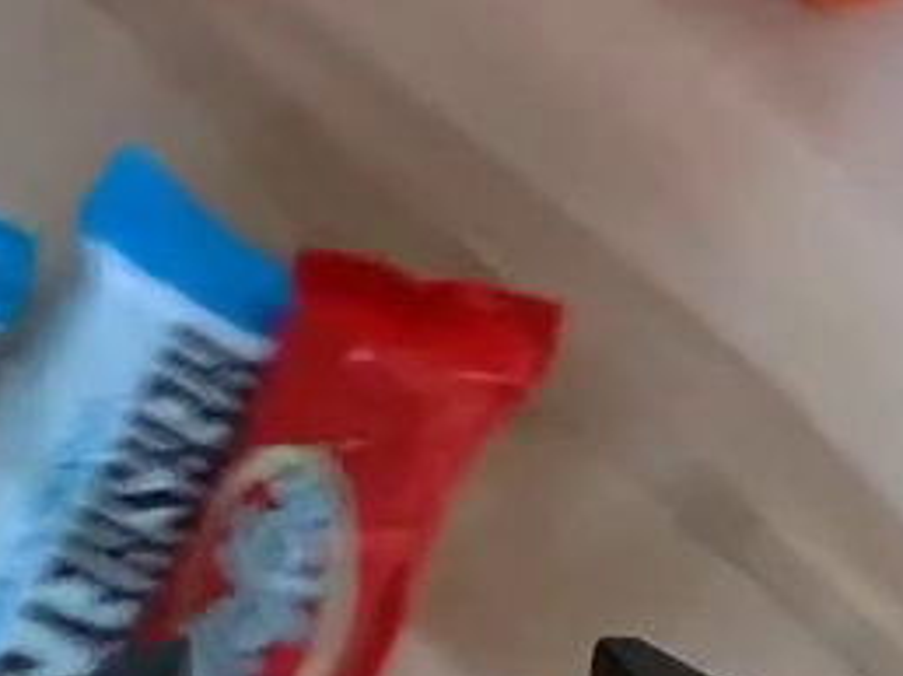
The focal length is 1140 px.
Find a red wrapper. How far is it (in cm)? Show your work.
Location: (407, 362)
Endpoints: (186, 552), (391, 642)
Size in the image = sqrt((391 - 186)**2 + (642 - 552)**2) = 224 px
Actual size ~ 2.7 cm
Distance from the camera = focal length * actual size / size in the image = 1140 * 2.7 / 224 = 13.7 cm
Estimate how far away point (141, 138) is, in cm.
15.3
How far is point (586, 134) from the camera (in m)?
0.16
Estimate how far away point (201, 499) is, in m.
0.14
